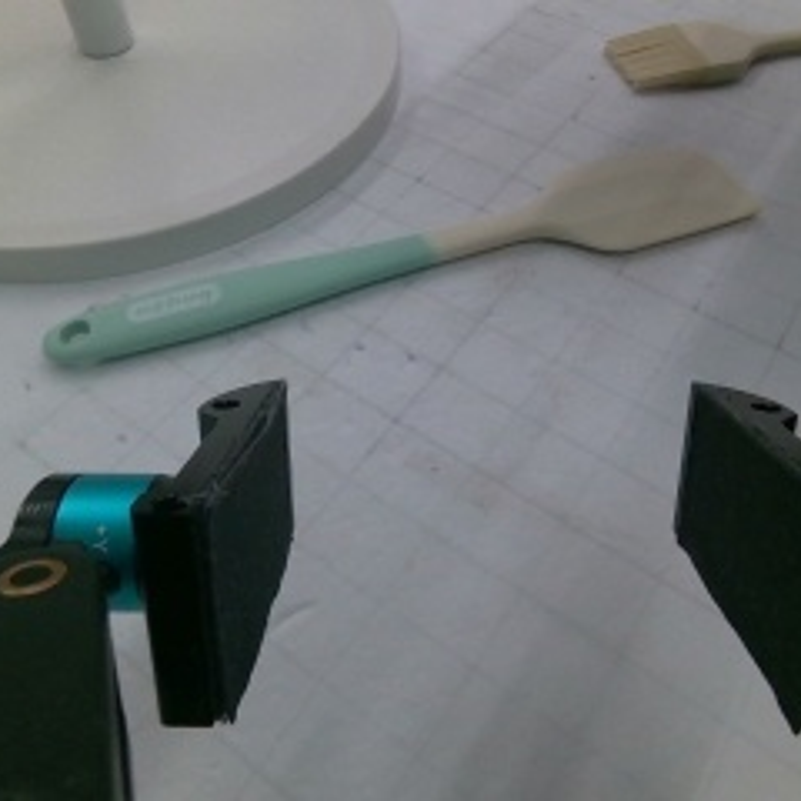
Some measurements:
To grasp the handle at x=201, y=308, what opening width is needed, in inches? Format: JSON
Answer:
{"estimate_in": 0.6}
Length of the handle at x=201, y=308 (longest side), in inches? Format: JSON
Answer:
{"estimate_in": 4.2}
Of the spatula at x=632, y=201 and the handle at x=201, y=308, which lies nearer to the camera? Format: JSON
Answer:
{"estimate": "handle"}
